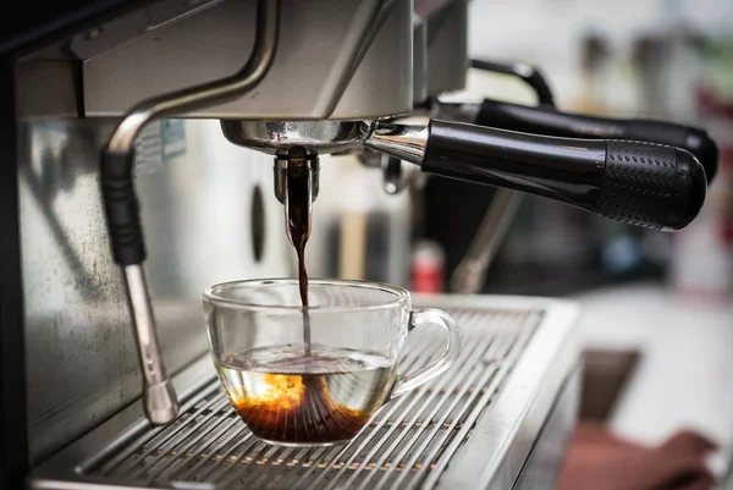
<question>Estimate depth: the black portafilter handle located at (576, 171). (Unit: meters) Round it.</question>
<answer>0.69 meters</answer>
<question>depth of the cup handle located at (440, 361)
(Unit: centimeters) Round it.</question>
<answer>73 centimeters</answer>
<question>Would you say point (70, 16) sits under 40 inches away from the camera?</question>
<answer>yes</answer>
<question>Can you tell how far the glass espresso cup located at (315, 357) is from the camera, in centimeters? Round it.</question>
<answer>70 centimeters</answer>
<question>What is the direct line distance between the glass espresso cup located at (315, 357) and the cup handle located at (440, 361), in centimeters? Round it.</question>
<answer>6 centimeters</answer>
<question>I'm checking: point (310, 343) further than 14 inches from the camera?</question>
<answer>yes</answer>
